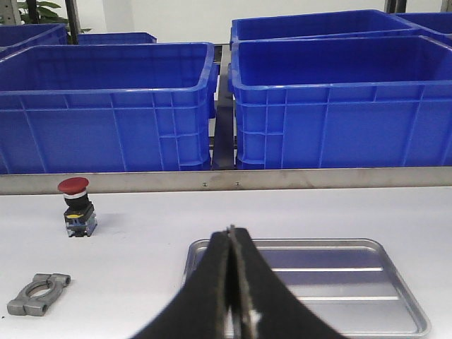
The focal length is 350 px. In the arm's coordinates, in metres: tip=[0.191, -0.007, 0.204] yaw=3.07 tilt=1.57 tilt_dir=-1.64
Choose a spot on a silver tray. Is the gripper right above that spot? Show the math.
Silver tray: pixel (347, 280)
Spot straight below the gripper: below the picture
Gap right in the picture: about 0.117 m
Gap up in the picture: about 0.214 m
Picture right, in the arm's axes = (cos(yaw), sin(yaw)) = (cos(3.07), sin(3.07)) = (-0.997, 0.072)
Picture up, in the arm's axes = (-sin(yaw), cos(yaw)) = (-0.072, -0.997)
Move = gap right * picture right + gap up * picture up = 0.117 * (-0.997, 0.072) + 0.214 * (-0.072, -0.997) = (-0.132, -0.205) m
Goal = tip + move = (0.191, -0.007) + (-0.132, -0.205) = (0.059, -0.212) m
Length of the move = sqrt((-0.132)^2 + (-0.205)^2) = 0.244 m
Lined up (within 0.02 m)? 0.244 >= 0.02, so no
